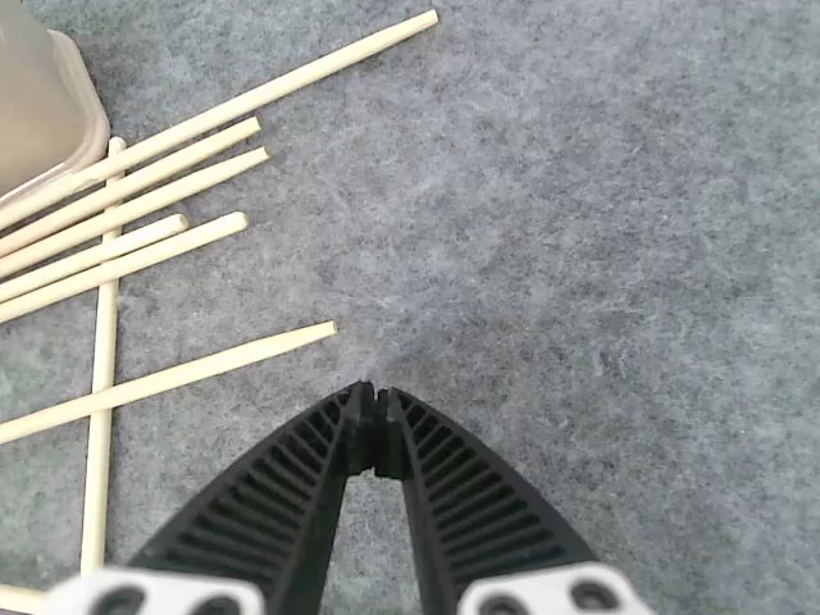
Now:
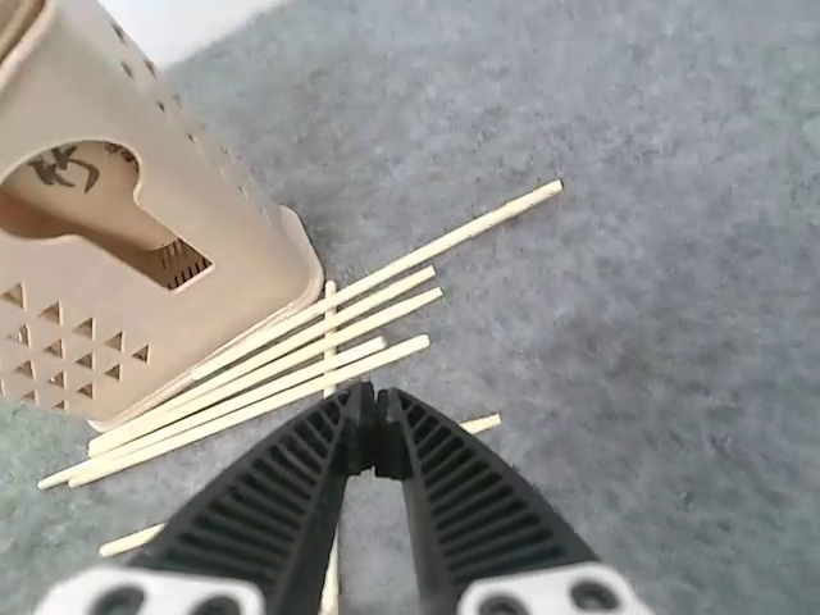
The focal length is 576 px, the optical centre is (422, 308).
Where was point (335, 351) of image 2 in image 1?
[118, 233]
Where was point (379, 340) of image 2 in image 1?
[179, 218]
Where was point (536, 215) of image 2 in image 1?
[401, 57]
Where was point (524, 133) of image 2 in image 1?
out of view
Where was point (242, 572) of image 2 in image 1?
on the gripper
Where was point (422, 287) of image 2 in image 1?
[241, 147]
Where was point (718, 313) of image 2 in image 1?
[621, 194]
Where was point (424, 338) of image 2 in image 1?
[240, 218]
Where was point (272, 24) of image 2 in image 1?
out of view
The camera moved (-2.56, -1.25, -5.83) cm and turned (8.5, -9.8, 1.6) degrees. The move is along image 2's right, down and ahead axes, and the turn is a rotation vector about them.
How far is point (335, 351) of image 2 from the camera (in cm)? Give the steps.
Match in image 1: (118, 233)
Lens distortion: small
With the camera's turn undone = (118, 233) rotated by (-8.5, 9.8, -1.6) degrees = (236, 328)
Disparity in x = 236 - 335 = -99 px
Pixels from centre = 236 - 422 = -186 px
Depth = (focal length · move right - pixels from centre · move ahead) / disparity = (576 · (-2.56) - (-186) · (-5.83)) / (-99) = (-1474.56 - 1084.38) / (-99) = -2558.94 / (-99) = 25.8 cm
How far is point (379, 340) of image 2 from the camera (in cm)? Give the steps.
Match in image 1: (179, 218)
Lens distortion: small
With the camera's turn undone = (179, 218) rotated by (-8.5, 9.8, -1.6) degrees = (289, 312)
Disparity in x = 289 - 379 = -90 px
Pixels from centre = 289 - 422 = -133 px
Depth = (focal length · move right - pixels from centre · move ahead) / disparity = (576 · (-2.56) - (-133) · (-5.83)) / (-90) = (-1474.56 - 775.39) / (-90) = -2249.95 / (-90) = 25.0 cm
